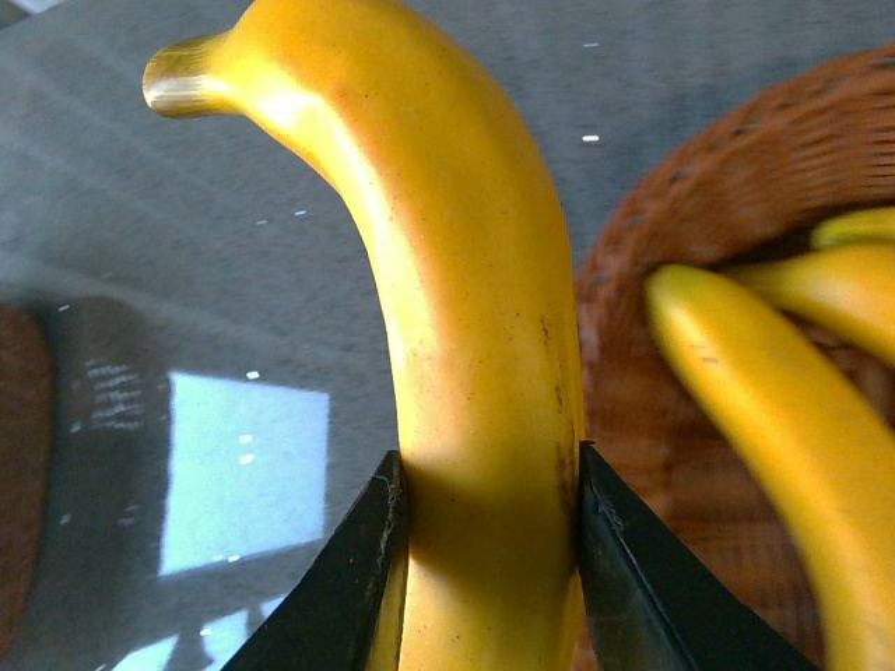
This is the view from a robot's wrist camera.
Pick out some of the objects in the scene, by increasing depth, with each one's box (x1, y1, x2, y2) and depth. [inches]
brown wicker basket: [576, 45, 895, 663], 7.1 in
brown object: [0, 303, 52, 656], 14.9 in

